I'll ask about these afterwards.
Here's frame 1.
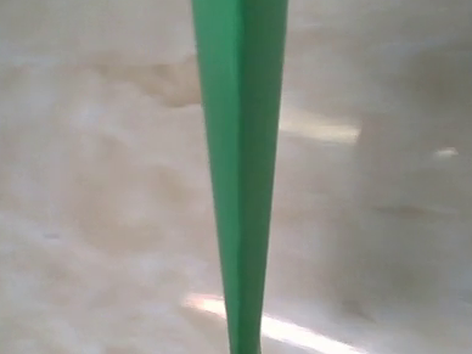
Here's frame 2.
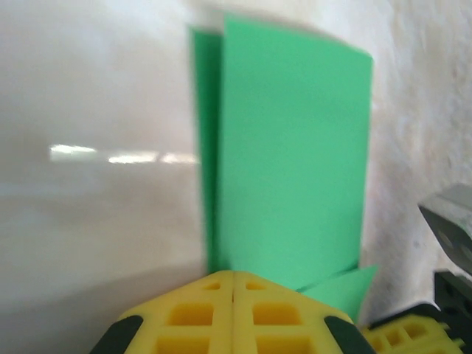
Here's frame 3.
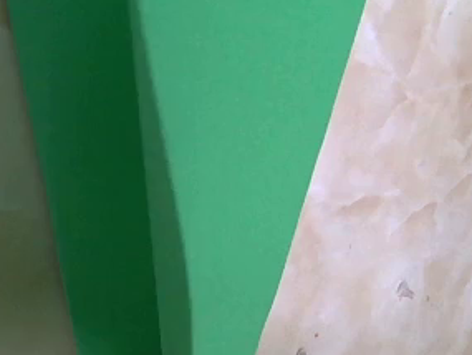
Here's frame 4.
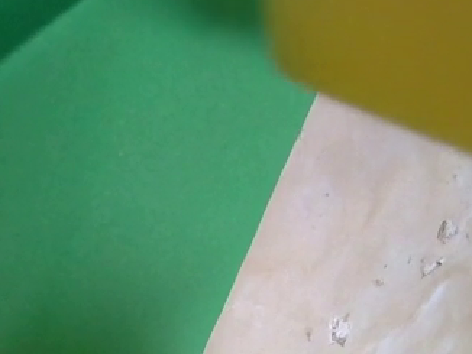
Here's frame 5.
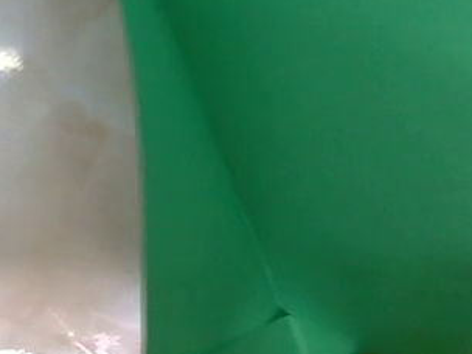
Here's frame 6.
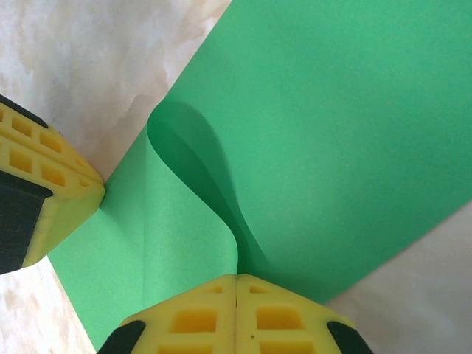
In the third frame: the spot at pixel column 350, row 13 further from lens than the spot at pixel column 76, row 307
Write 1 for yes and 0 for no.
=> 1
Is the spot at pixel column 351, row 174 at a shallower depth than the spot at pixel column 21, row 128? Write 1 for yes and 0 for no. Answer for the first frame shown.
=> 1
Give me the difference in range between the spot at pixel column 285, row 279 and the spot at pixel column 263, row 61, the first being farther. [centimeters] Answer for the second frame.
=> Something like 2.2 centimetres.
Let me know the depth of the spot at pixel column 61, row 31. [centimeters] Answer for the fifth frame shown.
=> That's 11.6 centimetres.
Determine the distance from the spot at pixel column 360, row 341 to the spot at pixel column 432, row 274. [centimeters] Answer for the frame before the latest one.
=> Around 2.0 centimetres, point to point.
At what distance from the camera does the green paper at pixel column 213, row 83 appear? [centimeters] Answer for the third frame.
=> Roughly 13.0 centimetres from the viewpoint.
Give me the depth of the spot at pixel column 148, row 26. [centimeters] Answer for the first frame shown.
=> Roughly 23.6 centimetres.
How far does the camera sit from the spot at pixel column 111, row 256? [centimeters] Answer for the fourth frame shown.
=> About 7.6 centimetres.
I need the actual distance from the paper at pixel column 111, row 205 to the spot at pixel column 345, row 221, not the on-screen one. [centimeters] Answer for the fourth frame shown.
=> Roughly 5.8 centimetres in a straight line.
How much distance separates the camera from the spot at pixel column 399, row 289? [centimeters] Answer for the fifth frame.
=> I'd say 11.2 centimetres.
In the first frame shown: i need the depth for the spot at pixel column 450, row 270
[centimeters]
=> Estimated at 18.5 centimetres.
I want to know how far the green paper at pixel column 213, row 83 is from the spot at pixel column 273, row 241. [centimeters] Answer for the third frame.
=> Looks like 4.6 centimetres.
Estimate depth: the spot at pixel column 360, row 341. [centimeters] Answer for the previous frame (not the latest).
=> 11.9 centimetres.
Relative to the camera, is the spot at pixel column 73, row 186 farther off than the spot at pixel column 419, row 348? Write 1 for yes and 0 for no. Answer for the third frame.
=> 0
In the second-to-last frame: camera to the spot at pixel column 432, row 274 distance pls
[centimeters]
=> Estimated at 11.0 centimetres.
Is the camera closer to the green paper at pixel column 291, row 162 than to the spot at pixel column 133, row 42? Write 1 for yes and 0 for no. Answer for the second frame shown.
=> 0
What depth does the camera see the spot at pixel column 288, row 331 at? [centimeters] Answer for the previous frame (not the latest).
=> Somewhere near 12.5 centimetres.
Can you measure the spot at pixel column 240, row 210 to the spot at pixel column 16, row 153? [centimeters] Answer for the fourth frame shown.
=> Estimated: 4.0 centimetres.
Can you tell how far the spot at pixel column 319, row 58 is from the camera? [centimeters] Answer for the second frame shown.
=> That's 10.9 centimetres.
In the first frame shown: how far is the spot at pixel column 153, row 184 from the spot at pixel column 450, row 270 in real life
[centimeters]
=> Just about 14.3 centimetres.
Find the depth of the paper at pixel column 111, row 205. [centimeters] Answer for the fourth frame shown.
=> Around 7.6 centimetres.
